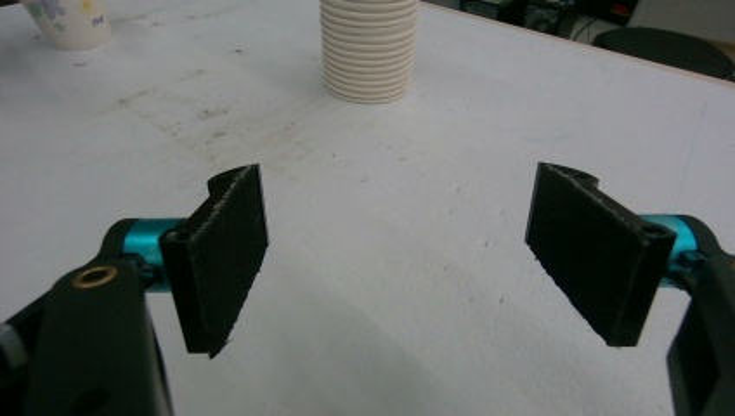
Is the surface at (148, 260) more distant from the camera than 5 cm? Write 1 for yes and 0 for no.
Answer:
1
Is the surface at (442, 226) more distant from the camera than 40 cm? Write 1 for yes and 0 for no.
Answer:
0
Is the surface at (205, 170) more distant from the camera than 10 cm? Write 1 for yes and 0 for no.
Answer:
1
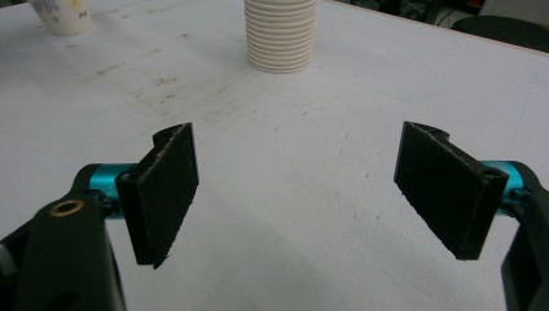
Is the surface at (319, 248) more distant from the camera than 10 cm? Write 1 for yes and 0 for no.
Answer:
1
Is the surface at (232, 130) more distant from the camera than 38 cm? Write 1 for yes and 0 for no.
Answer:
0
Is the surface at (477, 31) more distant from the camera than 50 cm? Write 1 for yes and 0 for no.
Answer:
1
